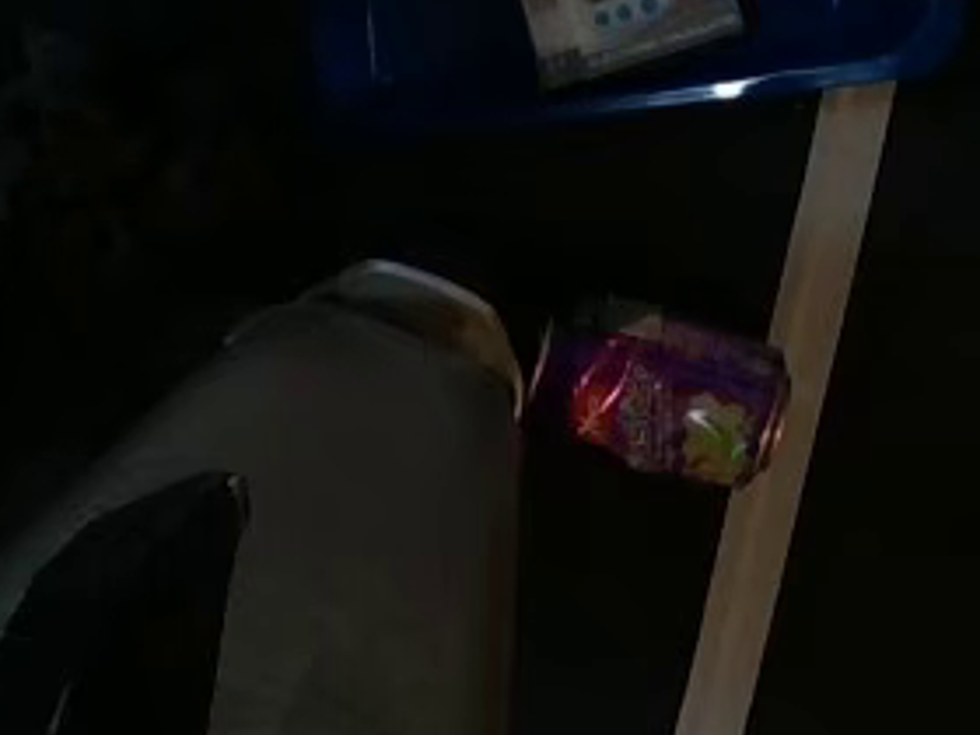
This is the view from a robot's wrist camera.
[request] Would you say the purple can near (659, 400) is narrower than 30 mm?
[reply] No.
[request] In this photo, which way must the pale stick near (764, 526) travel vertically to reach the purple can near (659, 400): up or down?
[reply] Up.
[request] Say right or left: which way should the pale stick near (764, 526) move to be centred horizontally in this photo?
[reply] Left.
